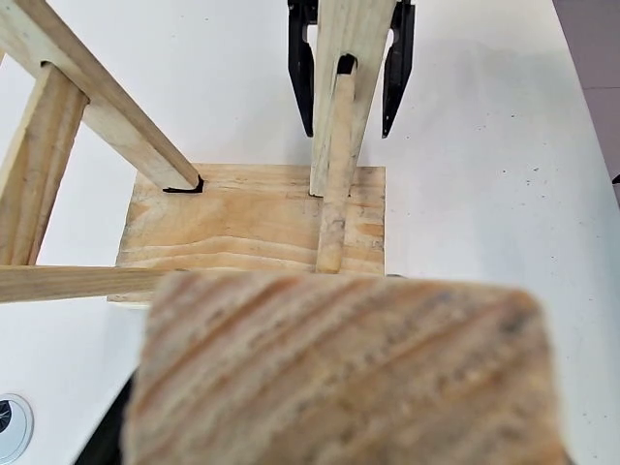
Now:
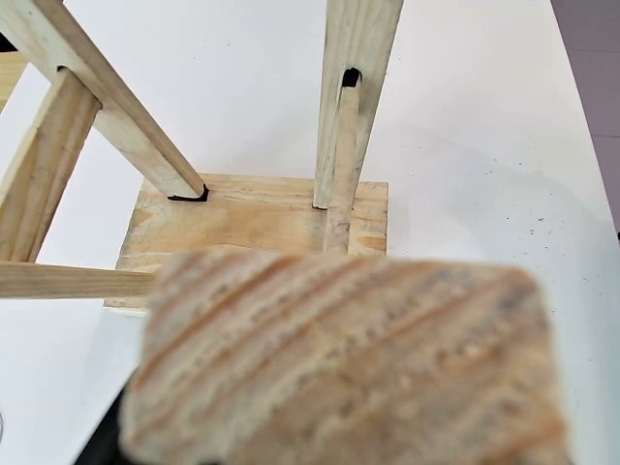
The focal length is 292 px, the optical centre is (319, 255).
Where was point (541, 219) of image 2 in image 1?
[536, 169]
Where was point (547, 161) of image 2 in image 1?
[539, 111]
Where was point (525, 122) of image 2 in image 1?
[514, 75]
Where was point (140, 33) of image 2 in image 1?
[116, 19]
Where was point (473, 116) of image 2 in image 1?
[462, 73]
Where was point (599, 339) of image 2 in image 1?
[600, 279]
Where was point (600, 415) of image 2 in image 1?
[606, 349]
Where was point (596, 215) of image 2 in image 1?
[589, 160]
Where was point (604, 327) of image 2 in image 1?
[605, 267]
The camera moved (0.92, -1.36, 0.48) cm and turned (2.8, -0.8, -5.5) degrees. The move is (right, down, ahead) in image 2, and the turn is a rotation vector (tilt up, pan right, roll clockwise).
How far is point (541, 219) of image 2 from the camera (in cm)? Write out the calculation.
In image 1: (536, 169)
Lens distortion: small
With the camera's turn undone = (536, 169) rotated by (-2.8, 0.8, 5.5) degrees = (546, 205)
Shift in y = 205 - 219 = -14 px
Pixels from centre = 205 - 255 = -50 px
Depth = (focal length * move down - pixels from centre * move ahead) / shift = (292 * (-1.36) - (-50) * 0.48) / (-14) = (-397.12 - (-24)) / (-14) = -373.12 / (-14) = 26.7 cm
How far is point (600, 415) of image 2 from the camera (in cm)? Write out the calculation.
In image 1: (606, 349)
Lens distortion: small
With the camera's turn undone = (606, 349) rotated by (-2.8, 0.8, 5.5) degrees = (608, 395)
Shift in y = 395 - 415 = -20 px
Pixels from centre = 395 - 255 = 140 px
Depth = (focal length * move down - pixels from centre * move ahead) / shift = (292 * (-1.36) - 140 * 0.48) / (-20) = (-397.12 - 67.2) / (-20) = -464.32 / (-20) = 23.2 cm
